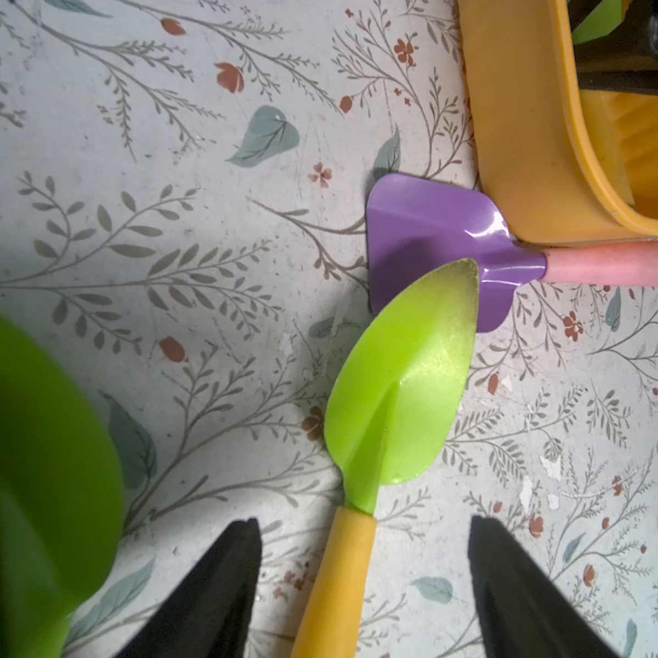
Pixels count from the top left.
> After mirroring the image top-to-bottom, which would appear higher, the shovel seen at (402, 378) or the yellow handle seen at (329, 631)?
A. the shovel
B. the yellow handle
B
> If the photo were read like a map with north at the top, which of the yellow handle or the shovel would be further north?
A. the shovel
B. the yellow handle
A
